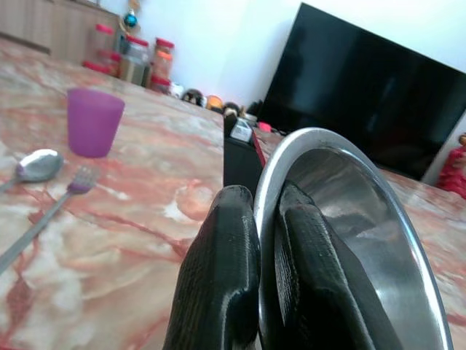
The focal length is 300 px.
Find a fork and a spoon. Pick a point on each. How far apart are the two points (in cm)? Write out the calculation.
Fork: at (44, 219), depth ≈ 27.2 cm
Spoon: at (38, 165), depth ≈ 32.4 cm
Offset across the image ≈ 6.6 cm
Depth offset = 32.4 − 27.2 = 5.2 cm
Distance = √(offset across the image² + depth offset²) = √(6.6² + 5.2²) = 8.4 cm
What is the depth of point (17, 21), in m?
0.945
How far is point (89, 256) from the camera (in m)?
0.250
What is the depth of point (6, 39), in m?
0.959
